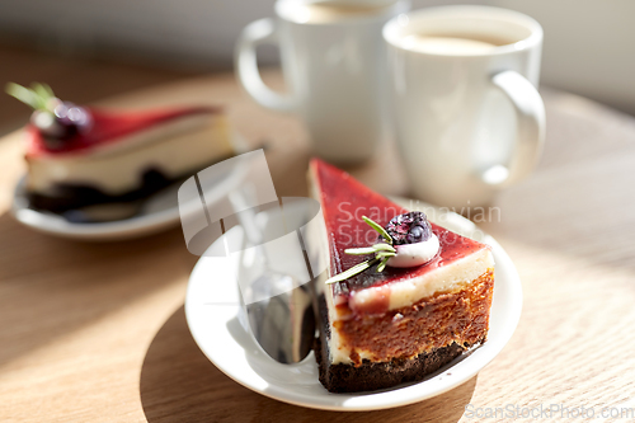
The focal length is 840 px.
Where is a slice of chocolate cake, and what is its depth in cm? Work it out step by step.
Pixel: (394, 290)
Edges: (335, 168), (424, 376)
Size in the image = sqrt((424 - 335)**2 + (376 - 168)**2) = 226 px
Actual size ~ 9.9 cm
Distance = focal length * actual size / size in the image = 840 * 9.9 / 226 = 36.8 cm
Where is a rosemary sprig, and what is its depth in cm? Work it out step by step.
Pixel: (372, 249)
Edges: (328, 283), (389, 235)
Size in the image = sqrt((389 - 328)**2 + (283 - 235)**2) = 78 px
Actual size ~ 3.4 cm
Distance = focal length * actual size / size in the image = 840 * 3.4 / 78 = 36.6 cm
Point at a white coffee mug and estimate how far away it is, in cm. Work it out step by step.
Pixel: (465, 100)
Edges: (460, 6), (470, 205)
Size in the image = sqrt((470 - 460)**2 + (205 - 6)**2) = 199 px
Actual size ~ 11.3 cm
Distance = focal length * actual size / size in the image = 840 * 11.3 / 199 = 47.7 cm
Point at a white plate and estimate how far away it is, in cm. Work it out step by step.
Pixel: (302, 376)
Edges: (196, 341), (513, 328)
Size in the image = sqrt((513 - 196)**2 + (341 - 328)**2) = 317 px
Actual size ~ 14.2 cm
Distance = focal length * actual size / size in the image = 840 * 14.2 / 317 = 37.6 cm
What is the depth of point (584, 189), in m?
0.510
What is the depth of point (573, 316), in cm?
41.3
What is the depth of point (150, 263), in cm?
47.4
